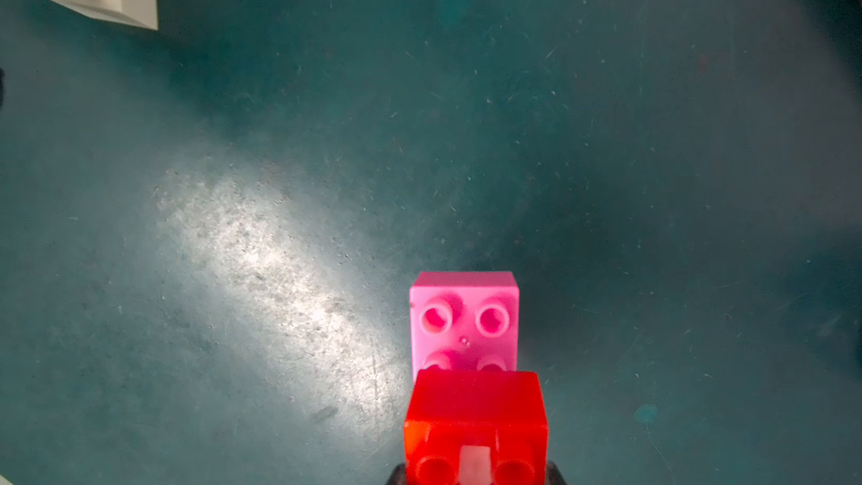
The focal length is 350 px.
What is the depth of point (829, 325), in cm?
21.3
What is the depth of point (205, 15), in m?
0.176
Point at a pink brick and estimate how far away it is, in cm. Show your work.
Position in the image: (463, 313)
Edges: (410, 326), (518, 322)
Span in pixels = √((518 − 410)² + (326 − 322)²) = 108 px
Real span ≈ 3.1 cm
Distance = focal length × real span ÷ span in pixels = 350 × 3.1 ÷ 108 = 10.0 cm
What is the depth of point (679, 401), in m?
0.223
